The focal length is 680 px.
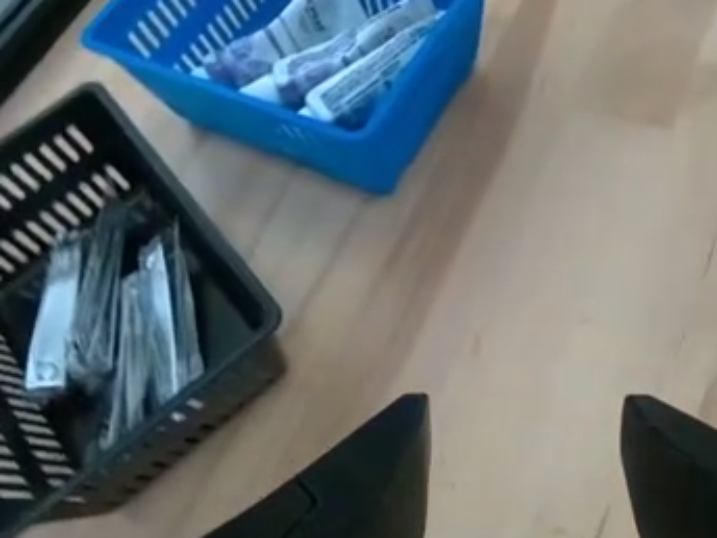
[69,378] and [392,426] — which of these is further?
[69,378]

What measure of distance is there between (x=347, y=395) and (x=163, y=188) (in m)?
0.11

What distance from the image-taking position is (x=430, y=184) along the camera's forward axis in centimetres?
30.3

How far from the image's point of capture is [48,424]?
0.29 m

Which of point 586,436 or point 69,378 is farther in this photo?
point 69,378

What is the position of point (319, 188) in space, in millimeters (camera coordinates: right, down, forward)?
(-16, -36, 318)

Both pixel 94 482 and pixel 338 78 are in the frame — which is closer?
pixel 94 482

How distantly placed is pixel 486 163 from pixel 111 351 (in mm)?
175

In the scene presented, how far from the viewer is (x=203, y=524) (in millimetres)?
257

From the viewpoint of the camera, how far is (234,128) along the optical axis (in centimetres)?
32.5

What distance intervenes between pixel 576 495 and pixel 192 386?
0.441 ft

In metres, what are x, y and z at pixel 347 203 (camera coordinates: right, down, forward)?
(-0.004, -0.029, 0.310)

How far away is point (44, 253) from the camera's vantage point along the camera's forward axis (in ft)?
1.11

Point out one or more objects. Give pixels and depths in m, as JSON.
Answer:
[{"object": "blue bin", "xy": [324, 34], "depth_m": 0.346}, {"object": "black bin", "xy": [61, 340], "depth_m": 0.296}]

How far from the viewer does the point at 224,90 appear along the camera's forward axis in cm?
28.2

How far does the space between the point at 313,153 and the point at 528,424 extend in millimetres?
143

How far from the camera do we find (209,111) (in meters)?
0.32

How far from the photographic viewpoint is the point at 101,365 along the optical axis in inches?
11.24
